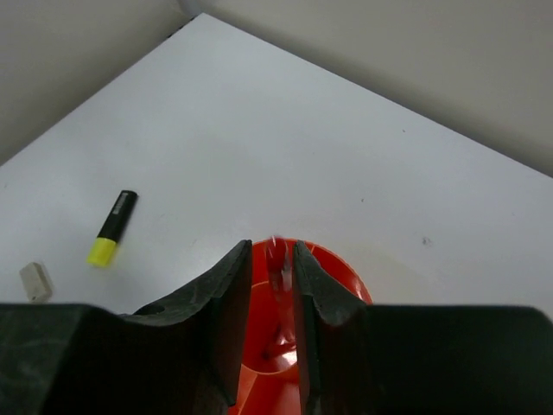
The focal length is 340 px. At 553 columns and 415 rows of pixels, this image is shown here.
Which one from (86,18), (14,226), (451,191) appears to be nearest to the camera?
(451,191)

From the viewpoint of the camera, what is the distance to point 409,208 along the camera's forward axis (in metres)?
0.380

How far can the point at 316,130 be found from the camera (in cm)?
45.8

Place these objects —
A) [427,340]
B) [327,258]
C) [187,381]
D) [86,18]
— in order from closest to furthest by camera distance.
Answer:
[427,340], [187,381], [327,258], [86,18]

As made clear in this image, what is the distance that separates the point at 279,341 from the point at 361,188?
0.213 meters

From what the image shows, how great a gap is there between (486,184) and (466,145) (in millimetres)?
57

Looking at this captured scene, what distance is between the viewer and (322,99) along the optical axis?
0.483 metres

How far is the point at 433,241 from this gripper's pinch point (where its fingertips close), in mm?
265

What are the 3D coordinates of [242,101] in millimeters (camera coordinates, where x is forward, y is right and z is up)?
(512, -63, 156)

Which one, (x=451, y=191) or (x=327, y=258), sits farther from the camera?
(x=451, y=191)

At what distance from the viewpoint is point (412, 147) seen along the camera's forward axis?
1.369ft

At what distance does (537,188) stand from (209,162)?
1.286 ft

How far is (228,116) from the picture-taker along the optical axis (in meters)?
0.503

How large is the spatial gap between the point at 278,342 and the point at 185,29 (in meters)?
0.607

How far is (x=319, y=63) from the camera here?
534 millimetres

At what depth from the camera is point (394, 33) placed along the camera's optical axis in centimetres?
39.2

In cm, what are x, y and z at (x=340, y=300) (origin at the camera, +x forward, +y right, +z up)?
(8.3, 1.4, -2.3)

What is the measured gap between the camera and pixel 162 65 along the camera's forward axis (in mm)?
596

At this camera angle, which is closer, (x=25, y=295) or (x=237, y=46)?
(x=25, y=295)

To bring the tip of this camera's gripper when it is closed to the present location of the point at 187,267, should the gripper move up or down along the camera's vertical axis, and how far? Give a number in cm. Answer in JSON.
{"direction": "down", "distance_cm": 5.4}

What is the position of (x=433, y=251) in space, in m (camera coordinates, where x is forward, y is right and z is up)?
(0.352, 0.155, -0.048)

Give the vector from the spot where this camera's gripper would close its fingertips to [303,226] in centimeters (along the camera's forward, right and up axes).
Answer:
(24.4, 2.9, -0.5)

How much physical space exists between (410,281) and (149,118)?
445mm

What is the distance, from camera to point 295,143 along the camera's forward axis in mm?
454

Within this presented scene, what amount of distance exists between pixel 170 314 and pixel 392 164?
0.380m

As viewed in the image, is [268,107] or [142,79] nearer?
[268,107]

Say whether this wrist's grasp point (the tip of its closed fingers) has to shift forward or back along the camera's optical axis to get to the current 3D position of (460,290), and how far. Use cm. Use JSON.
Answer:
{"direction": "forward", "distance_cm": 17.9}
